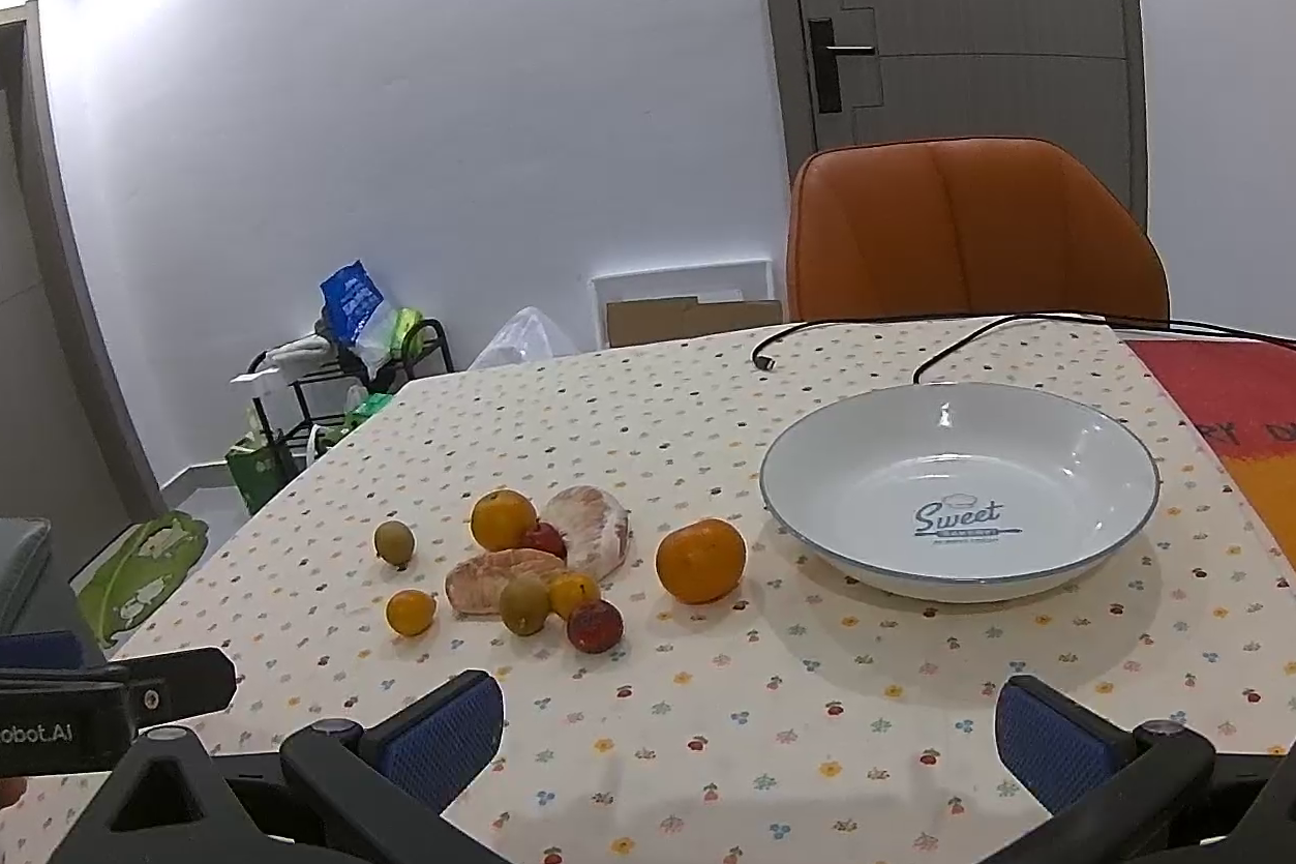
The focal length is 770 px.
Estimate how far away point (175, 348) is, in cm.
213.7
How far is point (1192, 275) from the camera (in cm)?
144.9
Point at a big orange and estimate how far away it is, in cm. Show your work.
Location: (702, 560)
Endpoints: (658, 579), (744, 546)
Size in pixels = sqrt((744 - 658)**2 + (579 - 546)**2) = 92 px
True size ~ 4.4 cm
Distance = focal length * true size / size in pixels = 770 * 4.4 / 92 = 36.8 cm
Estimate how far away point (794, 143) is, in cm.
169.3
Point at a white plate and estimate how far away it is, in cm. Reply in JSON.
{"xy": [961, 495], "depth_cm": 41.7}
